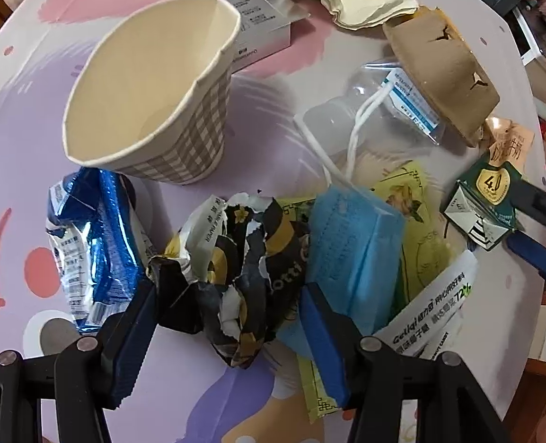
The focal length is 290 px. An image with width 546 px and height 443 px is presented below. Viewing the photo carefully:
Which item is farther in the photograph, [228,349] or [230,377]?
[230,377]

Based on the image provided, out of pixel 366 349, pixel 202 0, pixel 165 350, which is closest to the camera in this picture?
pixel 366 349

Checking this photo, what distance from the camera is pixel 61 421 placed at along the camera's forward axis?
37 millimetres

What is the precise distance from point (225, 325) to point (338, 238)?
0.201 ft

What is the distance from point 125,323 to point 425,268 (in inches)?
6.38

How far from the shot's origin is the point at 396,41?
150mm

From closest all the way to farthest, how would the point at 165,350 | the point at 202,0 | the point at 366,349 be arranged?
1. the point at 366,349
2. the point at 202,0
3. the point at 165,350

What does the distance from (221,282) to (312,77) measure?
16.0cm

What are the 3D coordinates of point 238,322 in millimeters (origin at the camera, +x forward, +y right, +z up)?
(106, -12, -38)

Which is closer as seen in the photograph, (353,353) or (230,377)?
(353,353)

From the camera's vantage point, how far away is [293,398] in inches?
6.25

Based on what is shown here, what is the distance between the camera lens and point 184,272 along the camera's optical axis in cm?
11.2

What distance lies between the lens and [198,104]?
0.10 m

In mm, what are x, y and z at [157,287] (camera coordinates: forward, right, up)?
(106, -45, -27)

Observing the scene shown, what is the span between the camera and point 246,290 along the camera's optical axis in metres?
0.10

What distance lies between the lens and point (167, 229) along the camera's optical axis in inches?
6.35

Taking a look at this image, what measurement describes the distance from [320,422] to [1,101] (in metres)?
0.35

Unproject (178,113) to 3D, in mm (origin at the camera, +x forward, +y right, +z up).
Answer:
(85, -30, 35)

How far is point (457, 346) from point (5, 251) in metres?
0.35

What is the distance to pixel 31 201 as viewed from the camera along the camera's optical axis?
5.82 inches

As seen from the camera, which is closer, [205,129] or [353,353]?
[353,353]

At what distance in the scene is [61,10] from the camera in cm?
17.0

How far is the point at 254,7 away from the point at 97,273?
207 mm
